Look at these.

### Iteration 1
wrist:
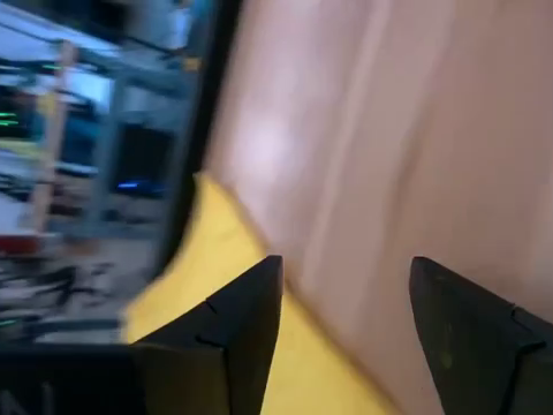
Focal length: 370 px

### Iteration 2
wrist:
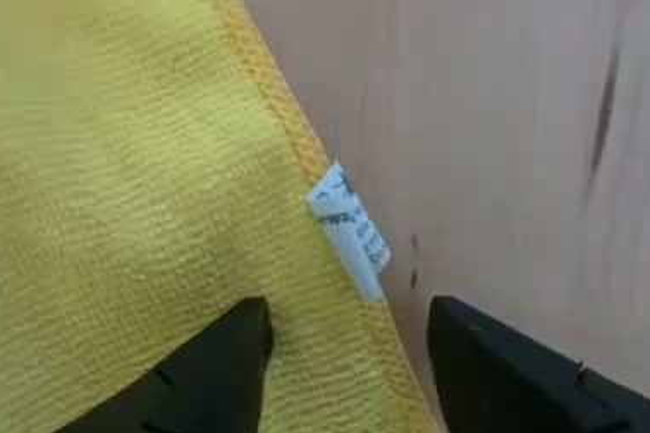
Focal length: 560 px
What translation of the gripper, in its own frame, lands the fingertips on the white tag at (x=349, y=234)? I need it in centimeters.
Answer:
Right by 0.1 cm; up by 2.1 cm; back by 0.3 cm
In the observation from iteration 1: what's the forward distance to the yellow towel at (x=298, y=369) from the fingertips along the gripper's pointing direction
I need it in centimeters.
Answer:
~3.7 cm
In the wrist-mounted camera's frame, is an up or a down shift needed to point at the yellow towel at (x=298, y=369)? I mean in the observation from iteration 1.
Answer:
Down
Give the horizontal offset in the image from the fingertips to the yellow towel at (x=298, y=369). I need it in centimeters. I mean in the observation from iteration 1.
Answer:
Left by 1.8 cm
